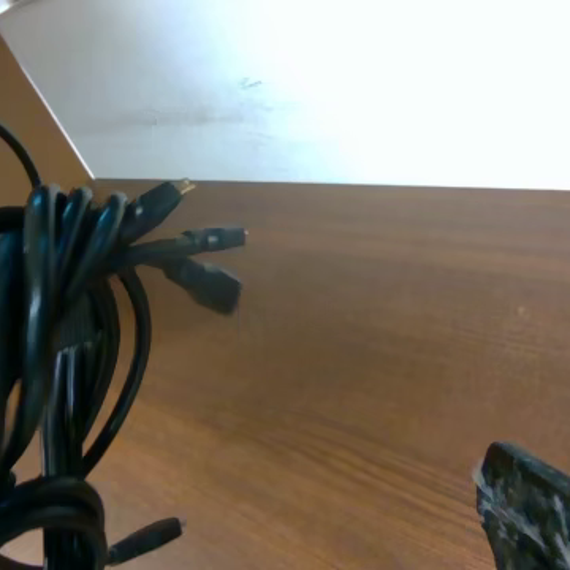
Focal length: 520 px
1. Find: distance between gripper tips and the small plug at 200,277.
Approximately 7.6 cm.
